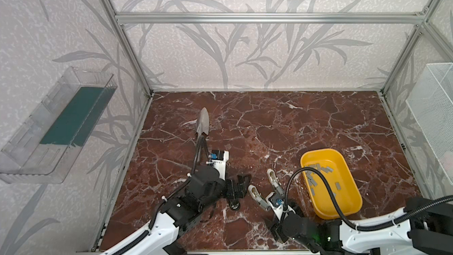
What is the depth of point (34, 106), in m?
0.643
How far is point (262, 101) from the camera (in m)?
1.197
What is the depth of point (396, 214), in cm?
49.8
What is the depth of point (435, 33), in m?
0.918
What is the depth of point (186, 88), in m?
1.269
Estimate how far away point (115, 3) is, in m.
0.924
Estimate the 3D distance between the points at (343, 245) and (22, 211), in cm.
77.8
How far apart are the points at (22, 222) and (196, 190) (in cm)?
43.5
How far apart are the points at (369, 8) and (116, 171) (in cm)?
119.3
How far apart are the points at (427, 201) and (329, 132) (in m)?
0.613
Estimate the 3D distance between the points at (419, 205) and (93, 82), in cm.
101.8
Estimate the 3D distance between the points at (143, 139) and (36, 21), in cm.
55.5
